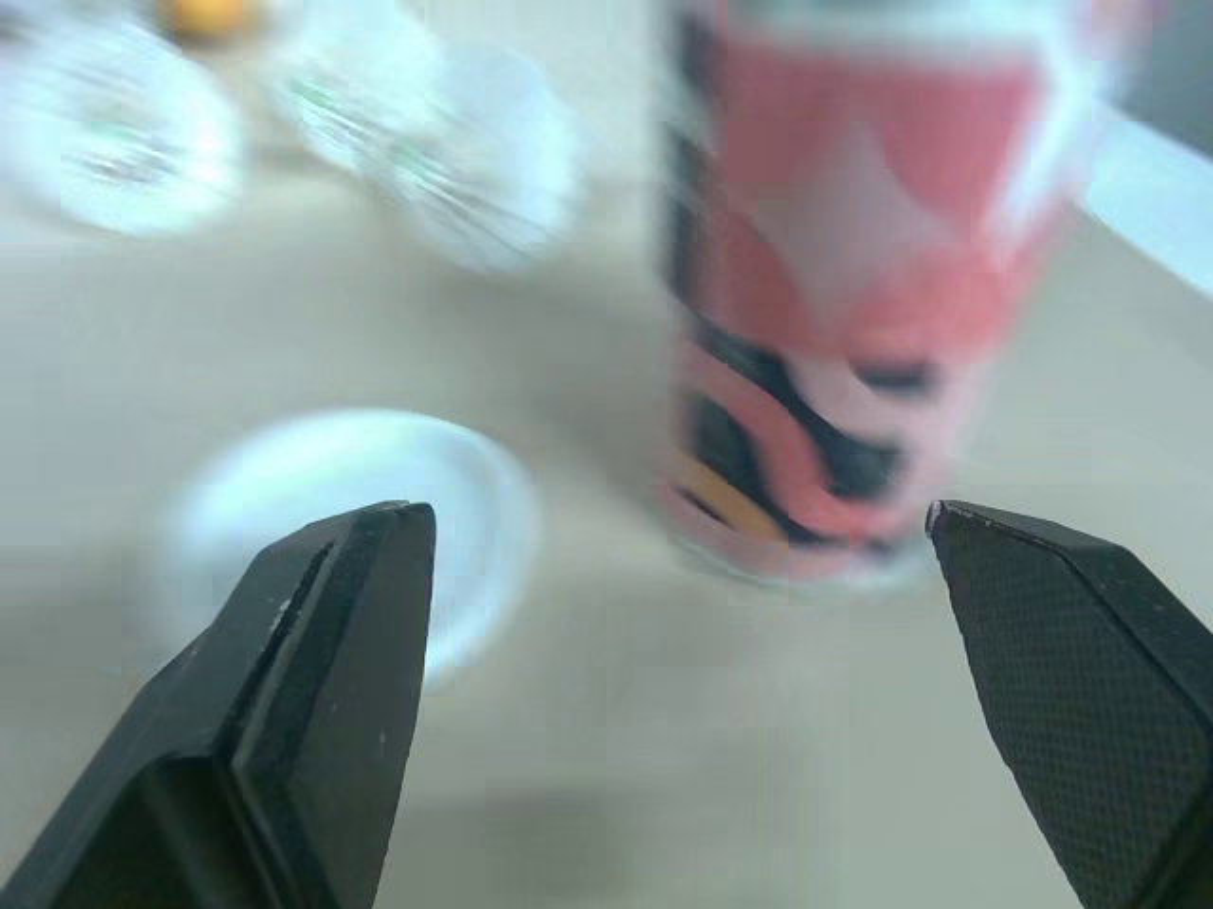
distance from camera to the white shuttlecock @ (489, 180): 23.4 cm
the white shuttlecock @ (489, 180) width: 5.9 cm
